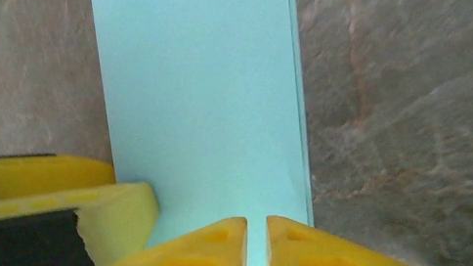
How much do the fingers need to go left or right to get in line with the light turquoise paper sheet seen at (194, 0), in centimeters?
2 centimeters left, more or less.
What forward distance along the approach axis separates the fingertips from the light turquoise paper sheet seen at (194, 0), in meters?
Looks like 0.06 meters.
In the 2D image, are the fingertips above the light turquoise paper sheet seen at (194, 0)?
No.
